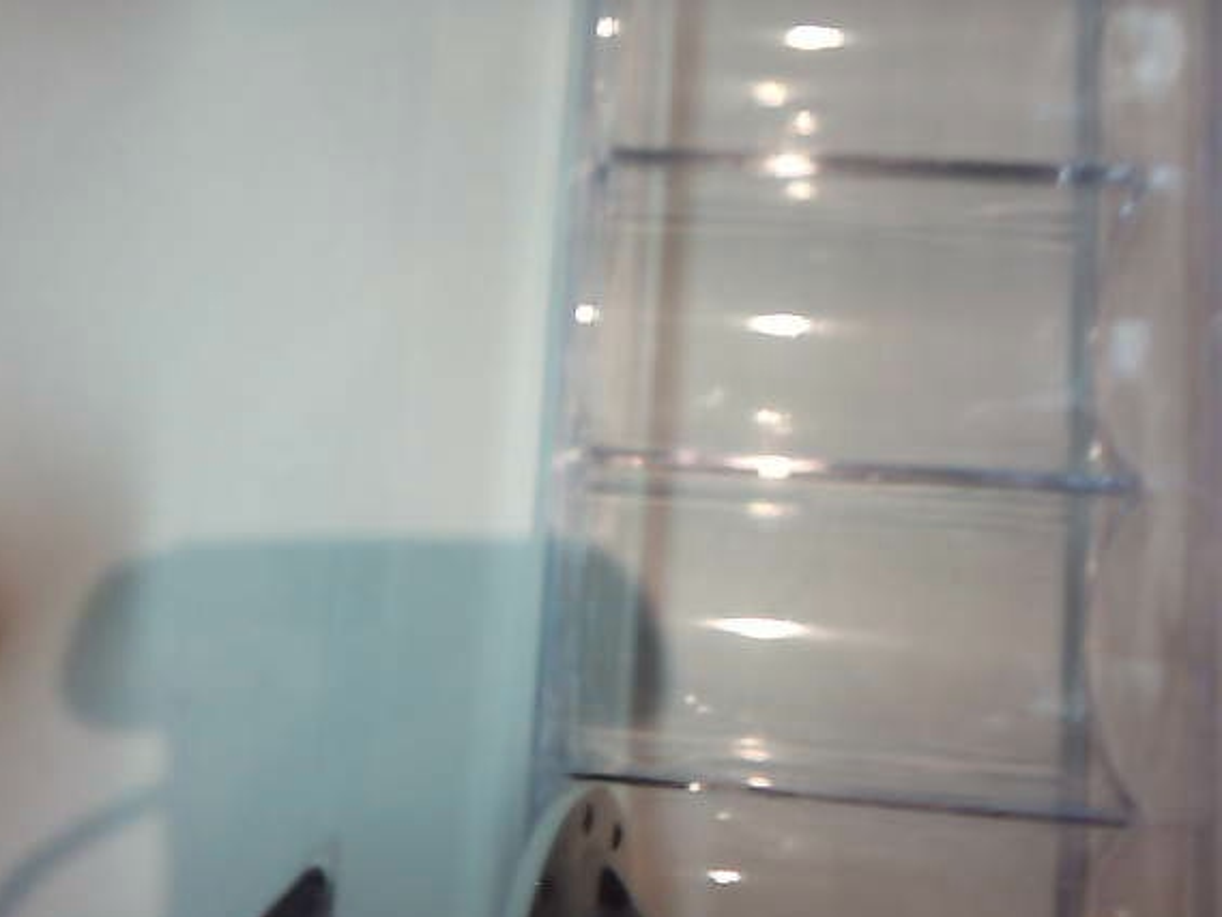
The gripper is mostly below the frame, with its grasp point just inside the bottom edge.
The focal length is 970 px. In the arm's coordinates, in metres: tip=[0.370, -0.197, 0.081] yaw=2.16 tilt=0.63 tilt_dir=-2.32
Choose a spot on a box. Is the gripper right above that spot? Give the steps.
Box: pixel (836, 460)
Going straight down, the gripper lands at: (532, 823)
Offset right in the picture ≈ 0.042 m
Offset up in the picture ≈ 0.052 m
Picture right, in the arm's axes = (cos(yaw), sin(yaw)) = (cos(2.16), sin(2.16)) = (-0.556, 0.831)
Picture up, in the arm's axes = (-sin(yaw), cos(yaw)) = (-0.831, -0.556)
Move = offset right × picture right + offset up × picture up = 0.042 × (-0.556, 0.831) + 0.052 × (-0.831, -0.556) = (-0.067, 0.006) m
Target = tip + move = (0.370, -0.197) + (-0.067, 0.006) = (0.303, -0.191) m
Distance to move = √((-0.067)² + 0.006²) = 0.067 m
Lined up (within 0.02 m)? 0.067 ≥ 0.02, so no
